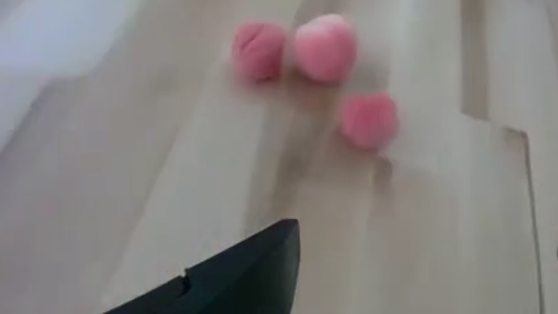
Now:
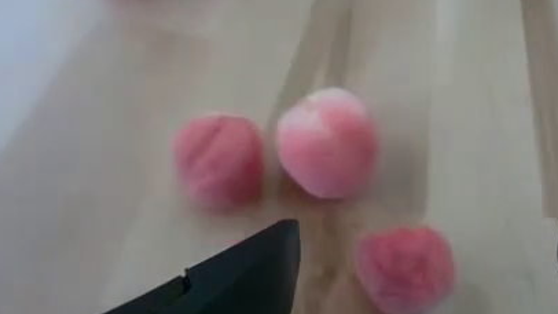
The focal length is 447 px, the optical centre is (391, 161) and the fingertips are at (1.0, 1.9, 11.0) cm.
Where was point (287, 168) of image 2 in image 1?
[299, 58]
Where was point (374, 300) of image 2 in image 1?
[349, 136]
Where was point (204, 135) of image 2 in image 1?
[252, 33]
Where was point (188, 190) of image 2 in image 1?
[238, 66]
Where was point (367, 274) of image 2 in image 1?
[346, 119]
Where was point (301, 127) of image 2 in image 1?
[312, 32]
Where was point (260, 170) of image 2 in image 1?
[282, 60]
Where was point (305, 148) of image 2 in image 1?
[313, 44]
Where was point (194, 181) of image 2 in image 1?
[242, 60]
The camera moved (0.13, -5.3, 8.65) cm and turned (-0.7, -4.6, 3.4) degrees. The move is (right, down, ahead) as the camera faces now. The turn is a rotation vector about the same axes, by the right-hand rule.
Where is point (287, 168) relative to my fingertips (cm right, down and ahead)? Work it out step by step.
Same point in image 1: (299, 58)
Lens distortion: small
Without the rotation = (299, 58) rotated by (0.7, 4.6, -3.4) degrees = (330, 58)
Disparity in y = 58 - 168 = -110 px
Pixels from centre = 58 - 161 = -103 px
Depth = (focal length * move down - pixels from centre * move ahead) / disparity = (447 * (-5.3) - (-103) * 8.65) / (-110) = (-2369.1 - (-890.95)) / (-110) = -1478.15 / (-110) = 13.4 cm
Right of the camera = (x - centre x) * depth / focal length = (287 - 391) * 13.4 / 447 = -3.1 cm
Down from the camera = (y - centre y) * depth / focal length = (168 - 161) * 13.4 / 447 = 0.2 cm
From the fingertips = (right, down, depth) - fingertips = (-3.1, 0.2, 13.4) - (1.0, 1.9, 11.0) = (-4.1, -1.7, 2.4) cm
Between the fingers? no
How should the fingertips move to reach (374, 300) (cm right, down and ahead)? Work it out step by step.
Same point in image 1: (349, 136)
Lens distortion: small
Without the rotation = (349, 136) rotated by (0.7, 4.6, -3.4) degrees = (383, 132)
Disparity in y = 132 - 300 = -168 px
Pixels from centre = 132 - 161 = -29 px
Depth = (focal length * move down - pixels from centre * move ahead) / disparity = (447 * (-5.3) - (-29) * 8.65) / (-168) = (-2369.1 - (-250.85)) / (-168) = -2118.25 / (-168) = 12.6 cm
Right of the camera = (x - centre x) * depth / focal length = (374 - 391) * 12.6 / 447 = -0.5 cm
Down from the camera = (y - centre y) * depth / focal length = (300 - 161) * 12.6 / 447 = 3.9 cm
From the fingertips = (right, down, depth) - fingertips = (-0.5, 3.9, 12.6) - (1.0, 1.9, 11.0) = (-1.5, 2.0, 1.6) cm
Between the fingers? no
